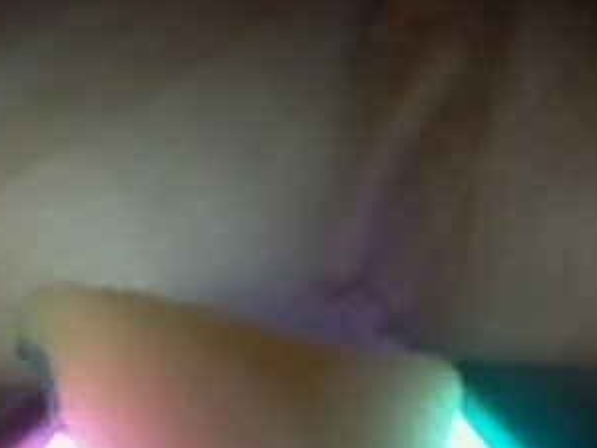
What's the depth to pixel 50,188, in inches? 3.6 in.
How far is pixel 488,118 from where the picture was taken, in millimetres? 96 mm.
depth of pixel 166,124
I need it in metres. 0.094 m.
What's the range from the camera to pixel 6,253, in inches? 3.6 in.
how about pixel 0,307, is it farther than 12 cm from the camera Nope.
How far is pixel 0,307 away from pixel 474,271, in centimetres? 6.8 cm.
